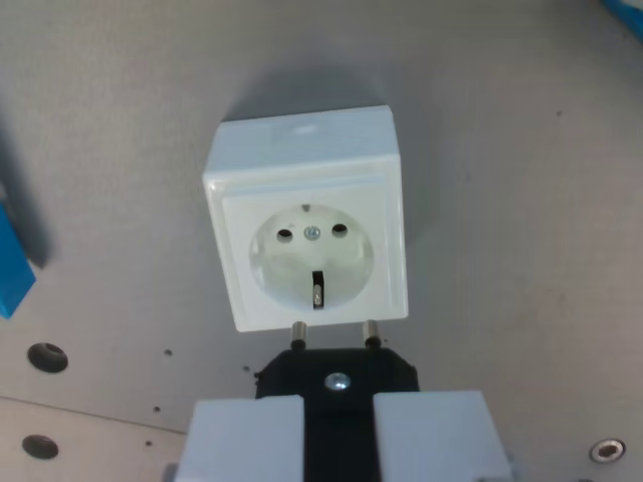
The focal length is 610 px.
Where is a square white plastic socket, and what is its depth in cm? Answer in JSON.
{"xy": [304, 186], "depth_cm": 18.2}
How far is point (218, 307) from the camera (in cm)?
26.2
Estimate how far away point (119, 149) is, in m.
0.226
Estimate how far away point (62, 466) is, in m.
0.313
